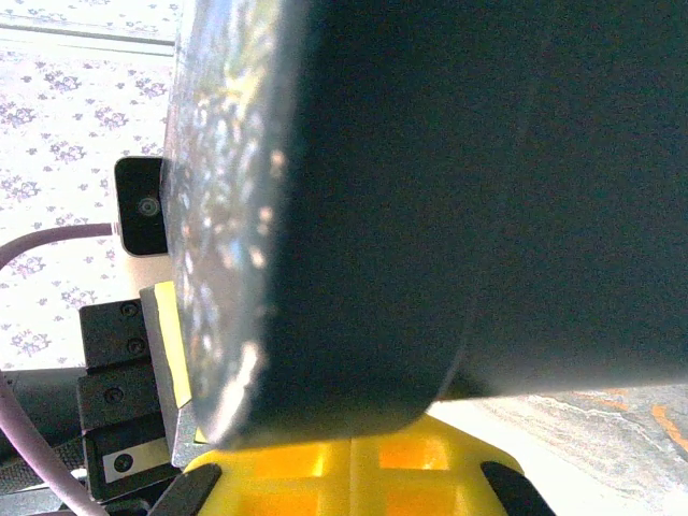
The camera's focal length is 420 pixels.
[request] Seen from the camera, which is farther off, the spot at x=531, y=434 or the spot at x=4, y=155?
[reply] the spot at x=4, y=155
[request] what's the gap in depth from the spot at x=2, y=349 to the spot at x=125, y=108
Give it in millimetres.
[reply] about 101 mm
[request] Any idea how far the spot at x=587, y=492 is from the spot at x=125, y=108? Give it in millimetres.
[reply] about 797 mm
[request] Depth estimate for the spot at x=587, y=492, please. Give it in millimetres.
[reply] about 111 mm
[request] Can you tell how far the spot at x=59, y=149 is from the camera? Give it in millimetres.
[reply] about 656 mm
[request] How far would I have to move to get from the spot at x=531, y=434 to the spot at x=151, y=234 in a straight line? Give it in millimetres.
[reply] about 156 mm
